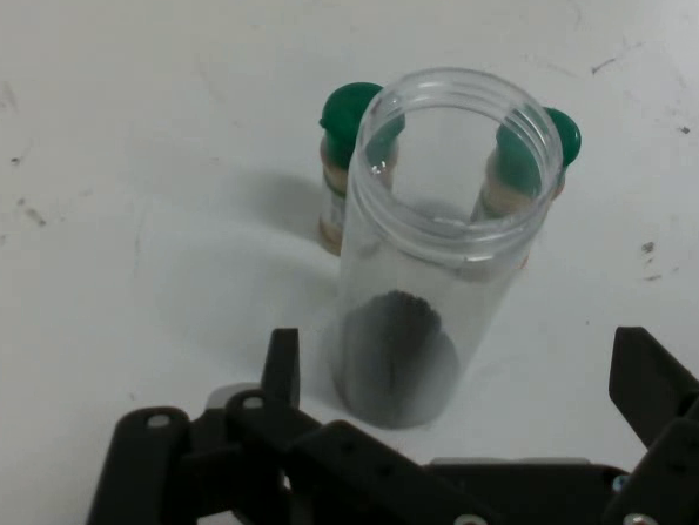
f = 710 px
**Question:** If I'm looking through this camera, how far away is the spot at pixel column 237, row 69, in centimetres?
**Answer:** 46.9

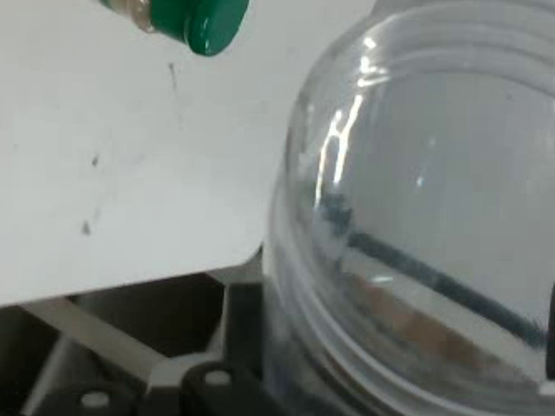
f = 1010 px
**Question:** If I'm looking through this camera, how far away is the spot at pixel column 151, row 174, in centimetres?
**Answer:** 60.7

